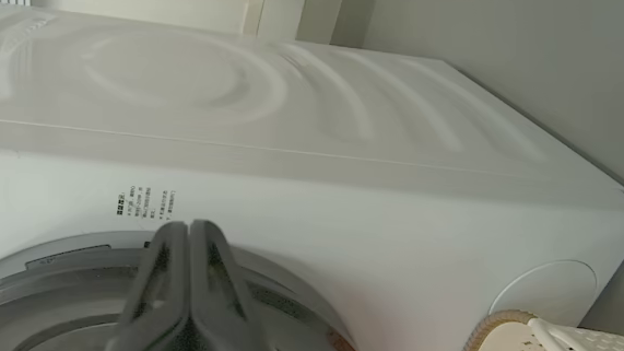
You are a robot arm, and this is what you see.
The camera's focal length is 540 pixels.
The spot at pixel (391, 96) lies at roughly 73 centimetres from the camera.
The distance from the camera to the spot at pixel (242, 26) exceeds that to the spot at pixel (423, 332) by 79 centimetres.
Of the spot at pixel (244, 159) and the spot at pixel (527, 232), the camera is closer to the spot at pixel (244, 159).
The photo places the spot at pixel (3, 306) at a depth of 39 centimetres.
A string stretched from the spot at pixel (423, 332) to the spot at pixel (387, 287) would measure 8 centimetres.
